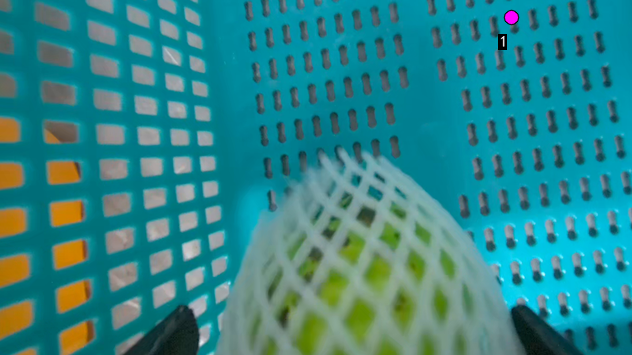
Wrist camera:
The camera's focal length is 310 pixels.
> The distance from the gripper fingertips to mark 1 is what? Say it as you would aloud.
One hundred forty-six millimetres
